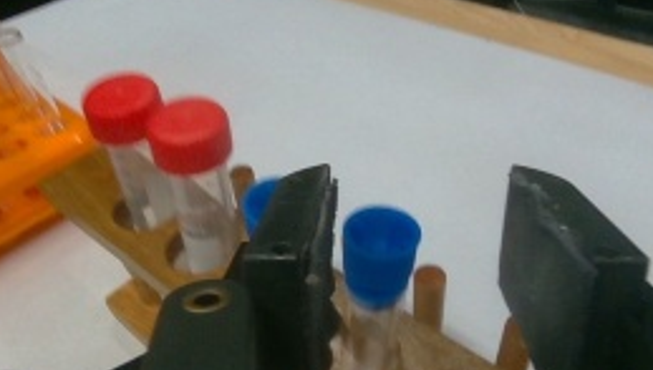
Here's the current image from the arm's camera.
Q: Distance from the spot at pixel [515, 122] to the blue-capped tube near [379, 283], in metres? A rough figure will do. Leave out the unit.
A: 0.26
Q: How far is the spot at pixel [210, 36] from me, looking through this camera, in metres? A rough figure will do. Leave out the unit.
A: 0.47
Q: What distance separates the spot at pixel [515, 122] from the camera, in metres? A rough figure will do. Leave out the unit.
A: 0.35
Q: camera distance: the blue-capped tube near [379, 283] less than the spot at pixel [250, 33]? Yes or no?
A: yes
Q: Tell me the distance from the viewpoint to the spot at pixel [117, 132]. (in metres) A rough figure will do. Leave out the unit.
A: 0.15
